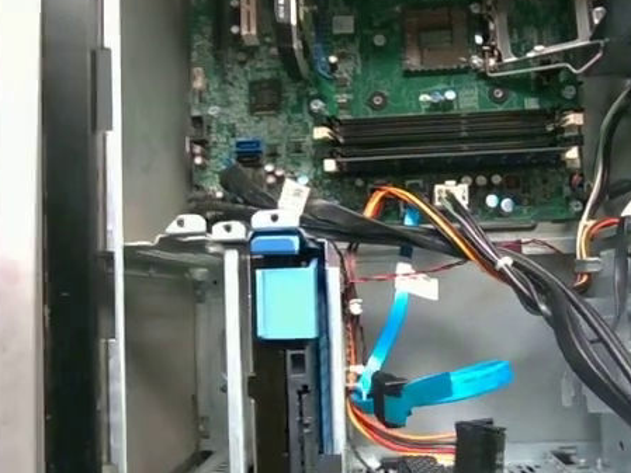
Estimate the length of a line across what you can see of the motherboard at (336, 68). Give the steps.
Physical size ≈ 24.5 cm
Edges: (191, 67), (573, 72)
Apparent size = √((573 - 191)² + (72 - 67)²) = 382 px
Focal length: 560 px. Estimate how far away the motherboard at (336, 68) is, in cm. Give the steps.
Distance = focal length · physical size / apparent size = 560 · 24.5 / 382 = 35.9 cm
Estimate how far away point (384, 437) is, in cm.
26.4
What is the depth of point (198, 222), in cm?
21.2
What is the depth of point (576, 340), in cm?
24.5
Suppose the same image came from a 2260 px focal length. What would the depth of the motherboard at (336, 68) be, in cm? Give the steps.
Distance = focal length · physical size / apparent size = 2260 · 24.5 / 382 = 144.9 cm
